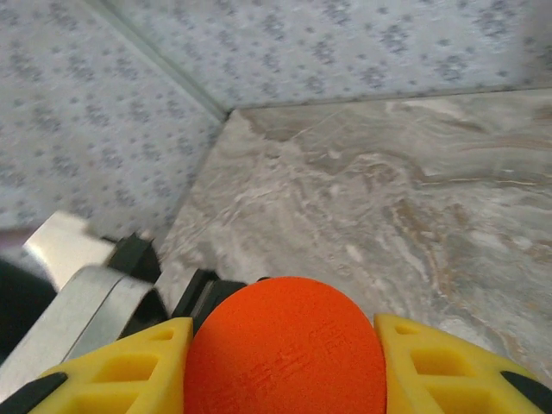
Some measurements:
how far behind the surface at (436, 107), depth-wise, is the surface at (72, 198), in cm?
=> about 17.0cm
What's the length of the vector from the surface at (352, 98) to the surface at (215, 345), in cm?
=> about 59.0cm
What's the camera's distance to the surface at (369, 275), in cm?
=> about 42.8cm
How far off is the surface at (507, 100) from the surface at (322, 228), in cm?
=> about 29.2cm
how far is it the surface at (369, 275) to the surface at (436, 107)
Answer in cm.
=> about 26.1cm
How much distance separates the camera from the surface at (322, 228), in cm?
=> about 50.4cm
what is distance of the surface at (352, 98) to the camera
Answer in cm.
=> about 60.0cm
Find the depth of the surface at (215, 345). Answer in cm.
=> about 7.5cm
